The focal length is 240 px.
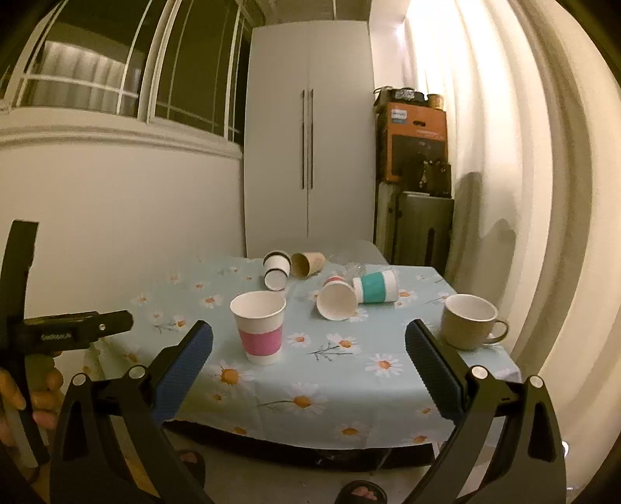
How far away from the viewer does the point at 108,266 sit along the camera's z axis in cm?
63.1

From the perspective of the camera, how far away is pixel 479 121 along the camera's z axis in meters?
0.800

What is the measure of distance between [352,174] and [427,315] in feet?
4.680

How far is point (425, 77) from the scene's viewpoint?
1.358m

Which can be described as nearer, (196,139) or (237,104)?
(196,139)

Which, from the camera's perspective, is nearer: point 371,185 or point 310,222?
point 371,185

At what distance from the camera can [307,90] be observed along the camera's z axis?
4.909 ft

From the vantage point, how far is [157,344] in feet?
1.083

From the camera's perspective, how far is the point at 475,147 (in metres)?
0.879

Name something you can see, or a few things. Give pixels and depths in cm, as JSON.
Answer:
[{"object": "pink-banded white paper cup", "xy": [259, 328], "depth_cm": 28.5}, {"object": "daisy-print tabletop", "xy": [349, 372], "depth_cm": 29.8}]

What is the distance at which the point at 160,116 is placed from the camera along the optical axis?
82.4cm

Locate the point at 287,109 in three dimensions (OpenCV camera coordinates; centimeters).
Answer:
(-15.1, -112.9, 156.4)

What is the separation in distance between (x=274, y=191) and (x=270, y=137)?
431 millimetres

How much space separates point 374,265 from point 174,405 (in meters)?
0.702

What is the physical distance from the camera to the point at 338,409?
26.6 centimetres

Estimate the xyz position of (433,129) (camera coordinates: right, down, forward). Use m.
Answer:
(0.805, -0.820, 1.203)

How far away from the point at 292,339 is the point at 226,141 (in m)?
1.528

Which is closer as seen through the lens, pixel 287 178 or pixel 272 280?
pixel 272 280
